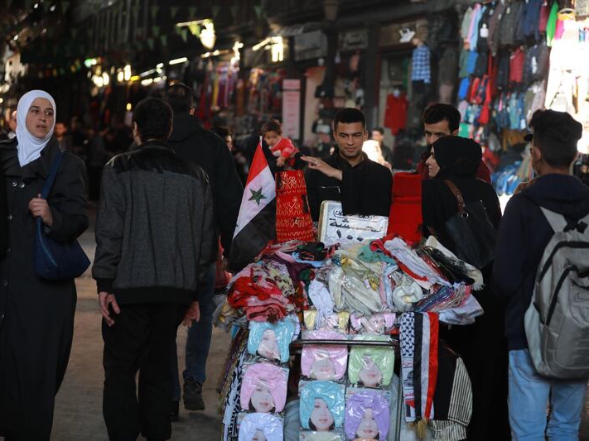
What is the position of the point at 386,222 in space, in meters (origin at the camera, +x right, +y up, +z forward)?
(0.48, -0.01, 5.27)

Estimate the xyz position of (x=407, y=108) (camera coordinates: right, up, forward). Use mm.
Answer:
(2073, 2043, 18421)

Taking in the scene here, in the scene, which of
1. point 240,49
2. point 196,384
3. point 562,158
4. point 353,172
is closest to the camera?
point 562,158

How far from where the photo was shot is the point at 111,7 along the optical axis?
39284 mm

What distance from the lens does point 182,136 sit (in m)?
6.18

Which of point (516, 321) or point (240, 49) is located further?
point (240, 49)

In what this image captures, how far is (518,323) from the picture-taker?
4390 mm

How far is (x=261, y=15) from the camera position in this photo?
2547cm

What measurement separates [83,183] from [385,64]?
15093mm

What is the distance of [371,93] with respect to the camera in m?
19.8

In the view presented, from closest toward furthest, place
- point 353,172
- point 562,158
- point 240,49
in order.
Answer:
point 562,158, point 353,172, point 240,49

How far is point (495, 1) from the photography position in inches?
567

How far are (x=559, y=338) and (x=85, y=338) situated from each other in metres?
5.28

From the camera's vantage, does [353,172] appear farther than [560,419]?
Yes

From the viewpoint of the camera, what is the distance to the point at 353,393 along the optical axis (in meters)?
4.89

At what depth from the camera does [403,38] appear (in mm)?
18702

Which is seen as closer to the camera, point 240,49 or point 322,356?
point 322,356

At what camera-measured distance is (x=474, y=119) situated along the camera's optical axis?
48.2 feet

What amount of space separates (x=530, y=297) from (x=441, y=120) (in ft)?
6.98

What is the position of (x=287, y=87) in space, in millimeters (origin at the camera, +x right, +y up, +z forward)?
(-142, 2855, 21594)

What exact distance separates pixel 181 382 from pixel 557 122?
151 inches

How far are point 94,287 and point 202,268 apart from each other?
6247 mm

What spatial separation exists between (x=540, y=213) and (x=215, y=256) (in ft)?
6.58
